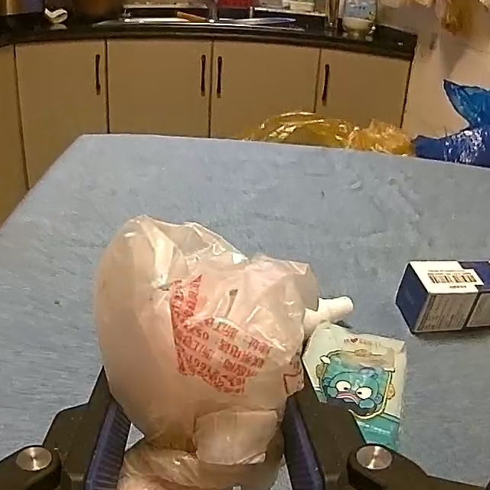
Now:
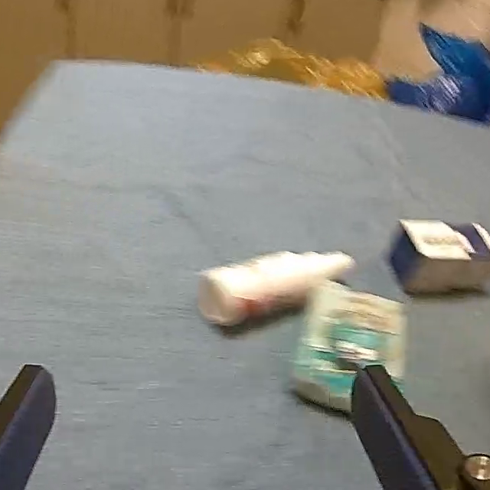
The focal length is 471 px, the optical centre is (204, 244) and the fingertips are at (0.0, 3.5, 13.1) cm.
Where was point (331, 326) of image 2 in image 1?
[328, 367]
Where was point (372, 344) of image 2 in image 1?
[369, 382]
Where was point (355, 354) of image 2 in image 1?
[351, 393]
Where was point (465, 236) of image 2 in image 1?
[476, 271]
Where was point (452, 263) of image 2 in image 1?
[460, 298]
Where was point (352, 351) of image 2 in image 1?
[348, 390]
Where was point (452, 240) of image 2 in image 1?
[461, 276]
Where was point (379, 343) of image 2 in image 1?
[376, 381]
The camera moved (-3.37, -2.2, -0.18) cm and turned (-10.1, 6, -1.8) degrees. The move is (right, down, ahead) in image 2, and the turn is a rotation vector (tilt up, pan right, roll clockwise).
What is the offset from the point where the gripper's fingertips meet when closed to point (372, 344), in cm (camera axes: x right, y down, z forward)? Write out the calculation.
Match in image 1: (369, 382)
Lens distortion: significant, but it mostly cancels in the depth
Without the rotation = (369, 382) rotated by (10.1, -6, 1.8) degrees = (308, 297)
Shift in x = 308 - 372 = -64 px
Pixels from centre = 308 - 204 = 104 px
Depth = (focal length × move right - pixels from centre × move ahead) / shift = (471 × (-3.37) - 104 × (-0.18)) / (-64) = (-1587.27 - (-18.72)) / (-64) = -1568.55 / (-64) = 24.5 cm
Right of the camera ≈ 9.3 cm
Down from the camera ≈ 5.5 cm
Offset = (right, down, depth) - fingertips = (9.3, 5.5, 24.5) - (0.0, 3.5, 13.1) = (9.3, 2.0, 11.4) cm
Would closing now pinch that exact spot? no
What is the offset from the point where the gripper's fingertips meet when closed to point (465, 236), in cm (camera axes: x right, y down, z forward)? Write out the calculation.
Match in image 1: (476, 271)
Lens distortion: significant, but it mostly cancels in the depth
Without the rotation = (476, 271) rotated by (10.1, -6, 1.8) degrees = (415, 196)
Shift in x = 415 - 465 = -50 px
Pixels from centre = 415 - 204 = 211 px
Depth = (focal length × move right - pixels from centre × move ahead) / shift = (471 × (-3.37) - 211 × (-0.18)) / (-50) = (-1587.27 - (-37.98)) / (-50) = -1549.29 / (-50) = 31.0 cm
Right of the camera ≈ 19.3 cm
Down from the camera ≈ -0.6 cm
Offset = (right, down, depth) - fingertips = (19.3, -0.6, 31.0) - (0.0, 3.5, 13.1) = (19.3, -4.1, 17.9) cm
Would closing now pinch that exact spot? no
